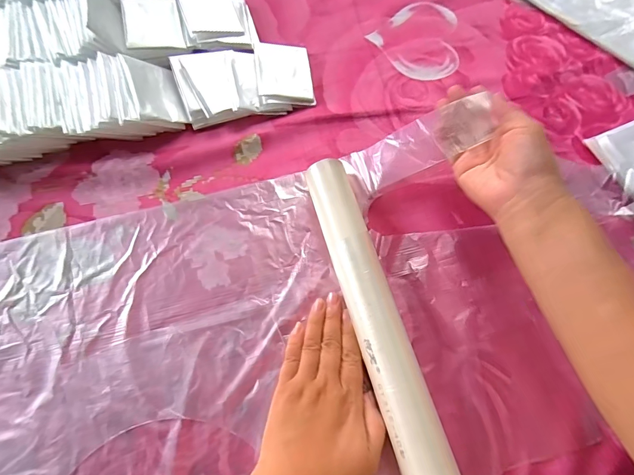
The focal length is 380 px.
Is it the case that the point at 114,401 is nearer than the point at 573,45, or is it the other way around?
the point at 114,401

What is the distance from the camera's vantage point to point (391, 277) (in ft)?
1.13

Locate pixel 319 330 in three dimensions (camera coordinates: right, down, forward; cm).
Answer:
(0.2, 7.9, 31.9)

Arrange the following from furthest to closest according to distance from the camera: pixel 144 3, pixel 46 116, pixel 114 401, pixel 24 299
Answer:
pixel 144 3 → pixel 46 116 → pixel 24 299 → pixel 114 401

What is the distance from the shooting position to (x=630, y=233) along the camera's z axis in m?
0.36

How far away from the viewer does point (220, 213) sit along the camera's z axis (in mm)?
371

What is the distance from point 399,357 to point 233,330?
0.463ft

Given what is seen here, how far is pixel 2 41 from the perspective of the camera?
15.62 inches

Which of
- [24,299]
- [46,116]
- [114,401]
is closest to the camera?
[114,401]

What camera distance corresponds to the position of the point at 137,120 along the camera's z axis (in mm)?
378

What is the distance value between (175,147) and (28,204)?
15.3cm

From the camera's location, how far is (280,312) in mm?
332

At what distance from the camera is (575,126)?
403mm

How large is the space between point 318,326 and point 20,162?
349mm

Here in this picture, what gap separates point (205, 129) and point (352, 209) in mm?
192

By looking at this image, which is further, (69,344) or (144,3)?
(144,3)

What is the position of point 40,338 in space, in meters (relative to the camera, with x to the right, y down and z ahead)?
(-0.241, 0.088, 0.327)

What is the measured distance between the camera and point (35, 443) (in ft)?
0.97

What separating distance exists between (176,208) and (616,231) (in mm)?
427

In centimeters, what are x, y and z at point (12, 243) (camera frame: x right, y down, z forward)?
(-29.1, 0.6, 35.9)

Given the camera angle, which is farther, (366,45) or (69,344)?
(366,45)

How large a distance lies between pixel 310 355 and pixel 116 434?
16.4cm

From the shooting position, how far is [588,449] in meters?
0.29
